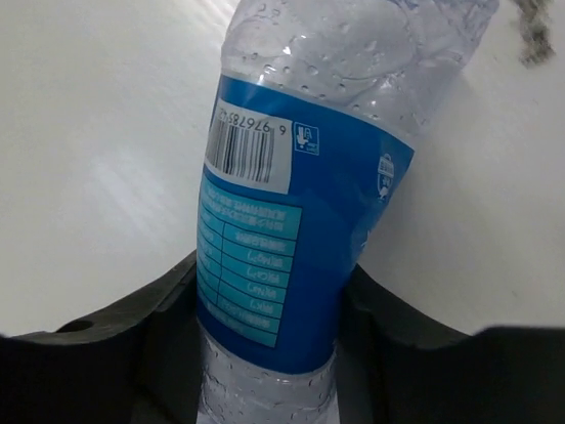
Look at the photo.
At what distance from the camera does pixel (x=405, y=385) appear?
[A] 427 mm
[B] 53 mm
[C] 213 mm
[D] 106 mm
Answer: B
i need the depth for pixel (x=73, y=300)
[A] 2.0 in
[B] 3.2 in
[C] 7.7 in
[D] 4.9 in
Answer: C
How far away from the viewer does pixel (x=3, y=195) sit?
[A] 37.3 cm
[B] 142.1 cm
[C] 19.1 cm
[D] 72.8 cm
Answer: C
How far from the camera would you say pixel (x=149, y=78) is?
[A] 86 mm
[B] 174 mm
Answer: B
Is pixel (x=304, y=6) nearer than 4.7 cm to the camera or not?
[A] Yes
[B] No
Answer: B
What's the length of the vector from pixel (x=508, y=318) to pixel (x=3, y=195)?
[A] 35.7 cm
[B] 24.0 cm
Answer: B
